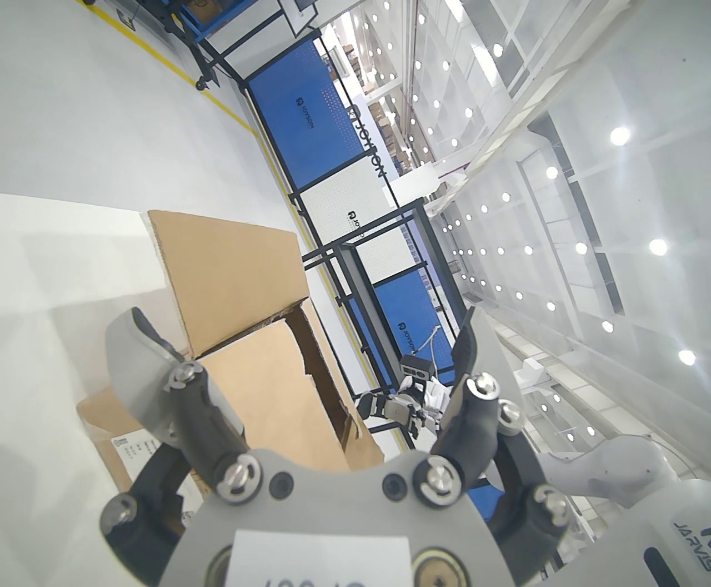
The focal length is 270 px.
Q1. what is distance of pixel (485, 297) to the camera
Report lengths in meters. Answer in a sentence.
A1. That's 6.14 meters.

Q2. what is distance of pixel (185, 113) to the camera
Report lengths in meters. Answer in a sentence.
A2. That's 1.80 meters.

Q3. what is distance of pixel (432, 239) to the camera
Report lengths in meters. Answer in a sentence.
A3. That's 0.93 meters.

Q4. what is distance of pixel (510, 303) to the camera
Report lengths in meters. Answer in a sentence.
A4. That's 5.96 meters.

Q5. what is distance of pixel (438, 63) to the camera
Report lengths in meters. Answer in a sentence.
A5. That's 4.31 meters.

